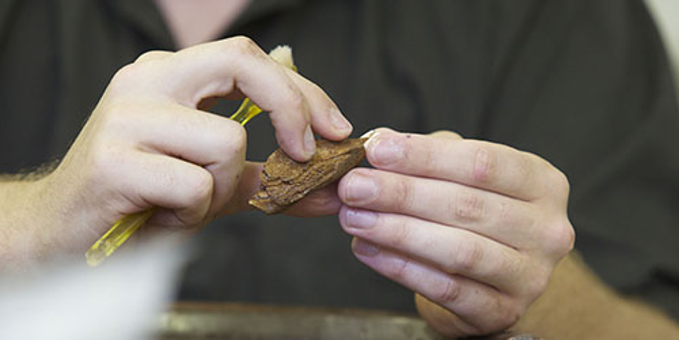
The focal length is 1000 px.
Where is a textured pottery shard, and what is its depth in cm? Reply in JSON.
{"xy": [304, 174], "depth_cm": 45.4}
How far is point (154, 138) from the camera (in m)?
0.433
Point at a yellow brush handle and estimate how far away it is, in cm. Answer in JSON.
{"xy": [145, 215], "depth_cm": 45.6}
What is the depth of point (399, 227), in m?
0.476
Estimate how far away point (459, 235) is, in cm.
48.7
